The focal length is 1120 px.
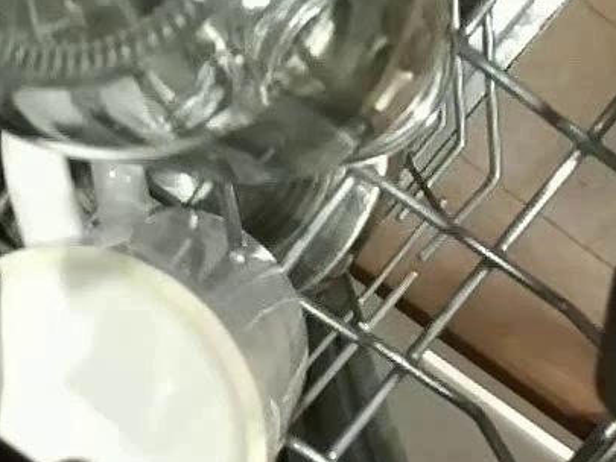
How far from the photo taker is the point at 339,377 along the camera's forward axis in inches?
14.80

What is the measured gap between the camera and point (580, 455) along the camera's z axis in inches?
12.90

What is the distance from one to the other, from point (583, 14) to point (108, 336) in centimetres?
79.2

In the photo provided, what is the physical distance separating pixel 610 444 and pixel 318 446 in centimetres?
8.9

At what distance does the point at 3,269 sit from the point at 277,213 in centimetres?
11.9

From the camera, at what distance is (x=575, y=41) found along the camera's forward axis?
956 millimetres

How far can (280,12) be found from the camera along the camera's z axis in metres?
0.160

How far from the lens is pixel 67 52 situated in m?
0.155

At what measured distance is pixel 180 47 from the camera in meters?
0.155

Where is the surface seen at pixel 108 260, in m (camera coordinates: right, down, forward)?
(-0.041, 0.006, 0.226)

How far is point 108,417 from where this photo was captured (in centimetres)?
22.8

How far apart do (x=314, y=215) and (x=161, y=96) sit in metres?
0.170

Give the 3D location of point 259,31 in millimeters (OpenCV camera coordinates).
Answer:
(-7, -28, 159)

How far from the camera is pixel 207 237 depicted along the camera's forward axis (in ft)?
0.903

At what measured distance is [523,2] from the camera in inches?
28.51

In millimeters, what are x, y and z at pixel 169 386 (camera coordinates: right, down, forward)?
(-28, 32, 227)

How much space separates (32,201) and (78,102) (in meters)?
0.083

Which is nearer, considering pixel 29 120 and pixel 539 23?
pixel 29 120
